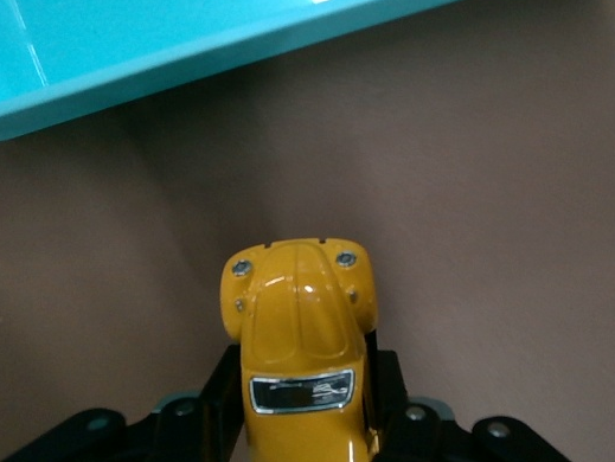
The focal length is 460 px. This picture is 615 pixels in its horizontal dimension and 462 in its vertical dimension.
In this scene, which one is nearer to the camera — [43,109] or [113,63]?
[43,109]

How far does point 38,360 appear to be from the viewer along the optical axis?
260mm

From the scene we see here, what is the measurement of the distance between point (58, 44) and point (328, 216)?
0.499 feet

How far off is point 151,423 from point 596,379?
0.26 meters

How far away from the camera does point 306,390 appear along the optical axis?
0.13 m

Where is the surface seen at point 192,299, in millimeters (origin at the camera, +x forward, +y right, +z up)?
(252, -61, -36)

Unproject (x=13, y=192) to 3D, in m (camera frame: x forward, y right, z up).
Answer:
(0.239, -0.147, 0.019)

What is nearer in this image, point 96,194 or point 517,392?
point 96,194

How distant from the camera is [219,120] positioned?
230mm

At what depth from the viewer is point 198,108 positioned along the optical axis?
229mm

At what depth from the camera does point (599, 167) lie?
9.28 inches

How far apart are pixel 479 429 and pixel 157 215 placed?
0.613ft

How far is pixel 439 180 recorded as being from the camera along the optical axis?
0.24 m

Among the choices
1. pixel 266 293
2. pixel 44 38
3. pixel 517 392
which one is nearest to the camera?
pixel 266 293

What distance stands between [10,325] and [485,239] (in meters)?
0.26

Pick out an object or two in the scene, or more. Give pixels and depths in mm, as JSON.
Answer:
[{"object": "car", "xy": [300, 371], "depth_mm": 132}]

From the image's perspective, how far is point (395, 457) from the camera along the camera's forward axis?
3.66 inches

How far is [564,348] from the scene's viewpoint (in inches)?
10.24
